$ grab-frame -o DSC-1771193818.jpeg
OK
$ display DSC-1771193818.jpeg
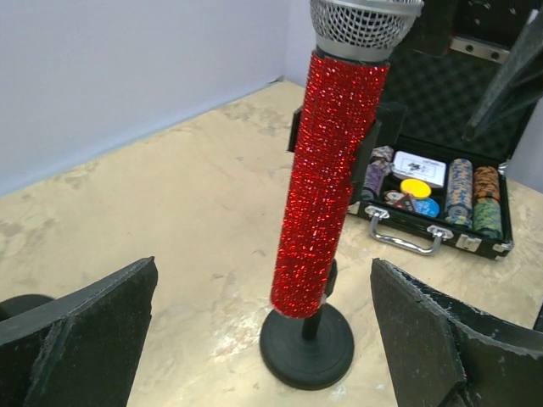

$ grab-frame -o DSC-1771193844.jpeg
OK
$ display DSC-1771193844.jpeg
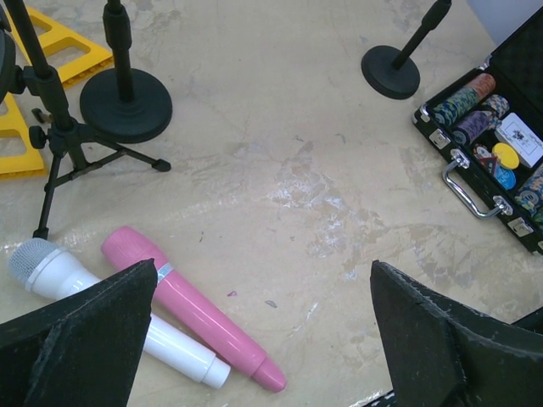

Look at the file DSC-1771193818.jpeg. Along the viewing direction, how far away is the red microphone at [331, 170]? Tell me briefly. I'd estimate 7.7 in.
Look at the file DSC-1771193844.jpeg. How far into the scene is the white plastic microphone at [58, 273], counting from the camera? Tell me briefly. Close to 13.4 in.
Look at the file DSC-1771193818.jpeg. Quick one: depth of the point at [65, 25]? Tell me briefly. 22.3 in or so.
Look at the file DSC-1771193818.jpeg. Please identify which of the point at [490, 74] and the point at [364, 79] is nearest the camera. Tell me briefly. The point at [364, 79] is nearer.
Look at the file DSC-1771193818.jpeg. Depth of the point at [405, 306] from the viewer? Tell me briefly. I'd estimate 4.2 in.
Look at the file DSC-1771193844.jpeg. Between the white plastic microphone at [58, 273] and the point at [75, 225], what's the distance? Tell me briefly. Roughly 3.0 in.
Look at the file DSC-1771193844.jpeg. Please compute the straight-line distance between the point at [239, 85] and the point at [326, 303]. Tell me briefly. About 13.1 in.
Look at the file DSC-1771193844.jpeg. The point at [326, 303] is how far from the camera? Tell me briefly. About 17.3 in from the camera.
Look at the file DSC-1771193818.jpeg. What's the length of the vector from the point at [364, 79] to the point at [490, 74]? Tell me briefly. It's about 22.6 in.
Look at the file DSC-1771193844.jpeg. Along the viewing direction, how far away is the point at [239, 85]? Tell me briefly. Estimated at 21.2 in.
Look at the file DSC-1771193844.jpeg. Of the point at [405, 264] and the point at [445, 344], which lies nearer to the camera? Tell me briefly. The point at [445, 344] is nearer.
